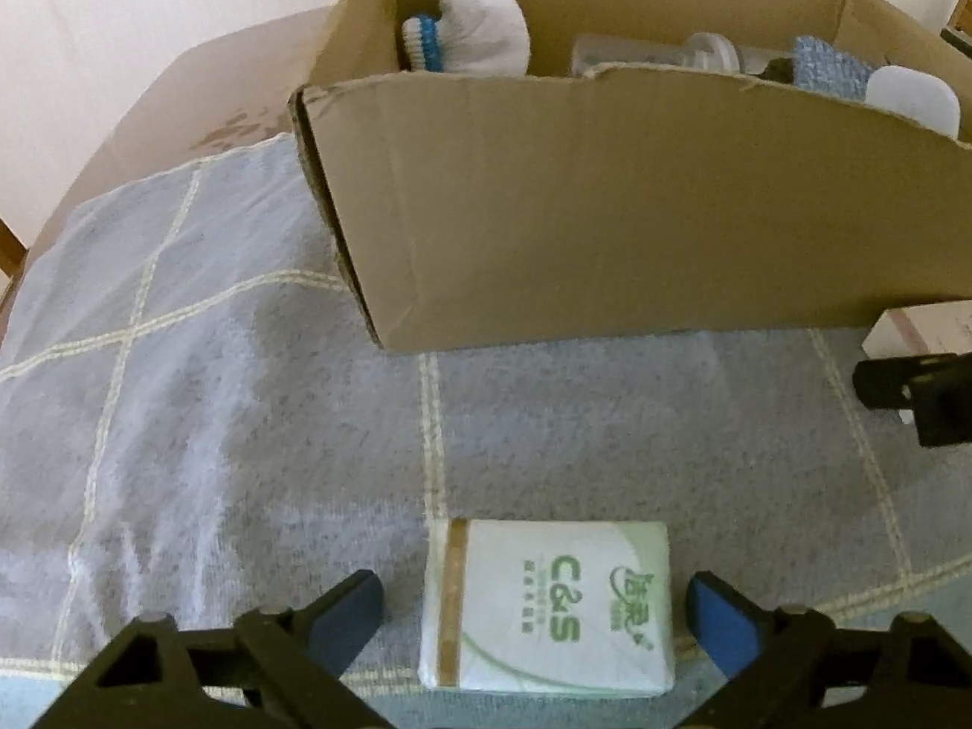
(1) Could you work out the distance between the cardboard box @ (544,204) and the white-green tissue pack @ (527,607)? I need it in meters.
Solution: Roughly 0.103 m.
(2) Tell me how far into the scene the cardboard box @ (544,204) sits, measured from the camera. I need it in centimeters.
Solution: I'd estimate 13.5 cm.
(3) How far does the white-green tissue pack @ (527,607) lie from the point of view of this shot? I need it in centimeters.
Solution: It's about 13.3 cm away.
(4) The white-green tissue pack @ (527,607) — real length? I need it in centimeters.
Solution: Approximately 6.2 cm.
